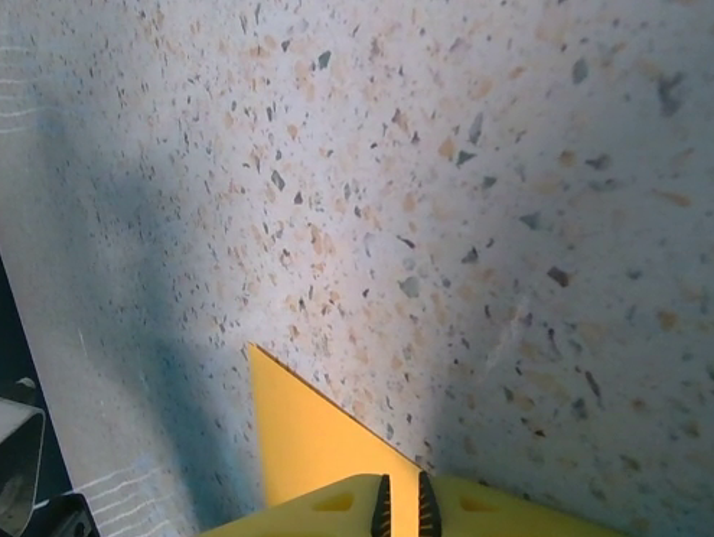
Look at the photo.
The camera is separated from the point at (169, 341) by 20.0 centimetres.
The z-distance from the camera to the point at (192, 394) is 19.3 centimetres.
Measured from the camera, the point at (336, 103) is 9.3 centimetres away.
In this image, the depth of the point at (244, 422) is roughly 16.1 centimetres.
